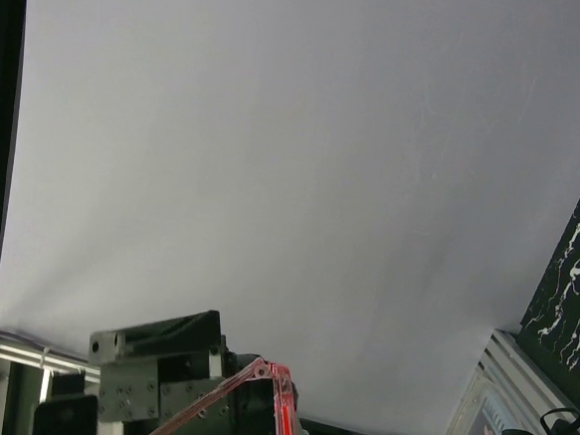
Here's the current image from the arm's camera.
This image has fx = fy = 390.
- distance camera to the spot at column 41, row 390 (metres): 0.03
- depth to the spot at column 117, row 356 (metres): 0.03
- the spot at column 502, row 413 distance from lens (metres): 0.03
- line length the spot at column 491, row 403 to the spot at column 117, row 356 (metres): 0.03
- the spot at column 68, row 385 z-depth (metres): 0.03
